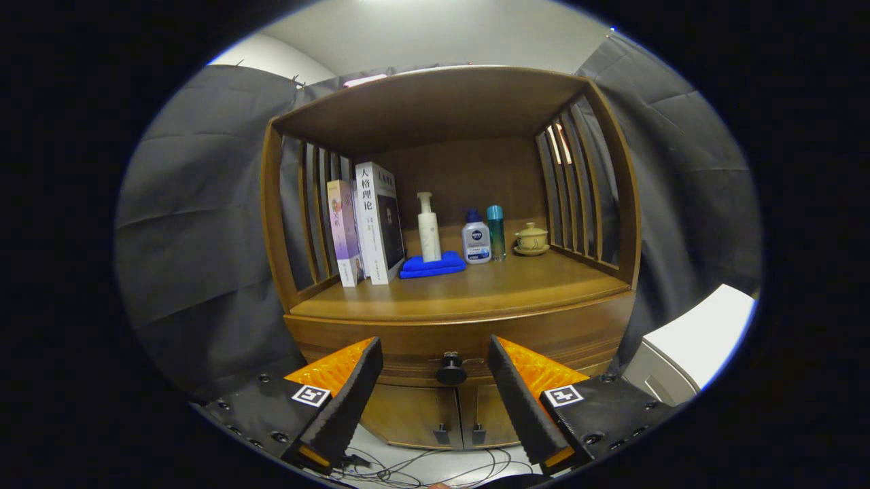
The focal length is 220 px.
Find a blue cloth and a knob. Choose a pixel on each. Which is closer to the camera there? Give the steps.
Blue cloth: pixel (451, 263), depth: about 44.6 cm
Knob: pixel (451, 374), depth: about 22.2 cm
Comparison: 22.2 < 44.6
Closer to the camera: knob
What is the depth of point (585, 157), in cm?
30.5
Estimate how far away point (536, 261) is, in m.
0.457
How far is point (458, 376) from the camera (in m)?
0.221
